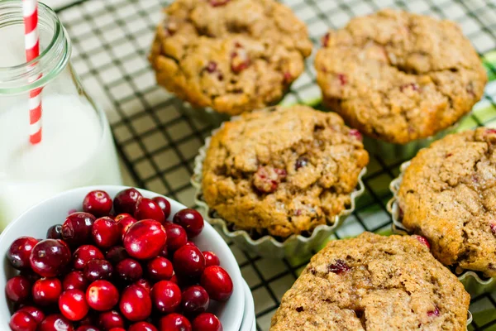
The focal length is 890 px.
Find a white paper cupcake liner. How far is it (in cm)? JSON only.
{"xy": [269, 241], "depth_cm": 37.6}
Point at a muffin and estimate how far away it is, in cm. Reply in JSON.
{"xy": [399, 75], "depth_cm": 41.0}
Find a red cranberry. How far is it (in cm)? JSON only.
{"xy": [145, 239], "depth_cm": 31.4}
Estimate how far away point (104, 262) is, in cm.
31.4
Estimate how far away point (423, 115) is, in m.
0.398
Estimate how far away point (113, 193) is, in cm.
34.8
